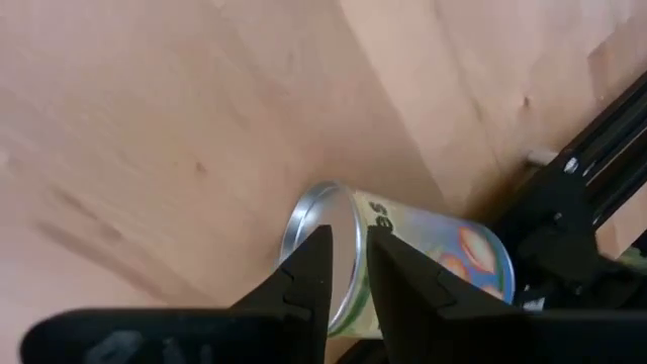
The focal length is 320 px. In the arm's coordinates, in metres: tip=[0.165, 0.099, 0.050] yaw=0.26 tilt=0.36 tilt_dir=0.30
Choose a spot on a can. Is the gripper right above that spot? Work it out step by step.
Can: pixel (358, 206)
Going straight down, the gripper lands at: (297, 176)
Error right in the picture ≈ 0.012 m
Error up in the picture ≈ 0.001 m
Picture right, in the arm's axes = (cos(yaw), sin(yaw)) = (cos(0.26), sin(0.26)) = (0.966, 0.257)
Picture up, in the arm's axes = (-sin(yaw), cos(yaw)) = (-0.257, 0.966)
Move = error right × picture right + error up × picture up = 0.012 × (0.966, 0.257) + 0.001 × (-0.257, 0.966) = (0.011, 0.004) m
New position = tip + move = (0.165, 0.099) + (0.011, 0.004) = (0.176, 0.103) m
Distance to move = √(0.011² + 0.004²) = 0.012 m
Lined up (within 0.02 m)? 0.012 < 0.02, so yes
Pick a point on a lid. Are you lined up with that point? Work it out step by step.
Lid: pixel (325, 207)
Going straight down, the gripper lands at: (297, 176)
Error right in the picture ≈ 0.008 m
Error up in the picture ≈ -0.012 m
Picture right, in the arm's axes = (cos(yaw), sin(yaw)) = (cos(0.26), sin(0.26)) = (0.966, 0.257)
Picture up, in the arm's axes = (-sin(yaw), cos(yaw)) = (-0.257, 0.966)
Move = error right × picture right + error up × picture up = 0.008 × (0.966, 0.257) + (-0.012) × (-0.257, 0.966) = (0.011, -0.010) m
New position = tip + move = (0.165, 0.099) + (0.011, -0.010) = (0.176, 0.089) m
Distance to move = √(0.011² + (-0.010)²) = 0.015 m
Lined up (within 0.02 m)? 0.015 < 0.02, so yes
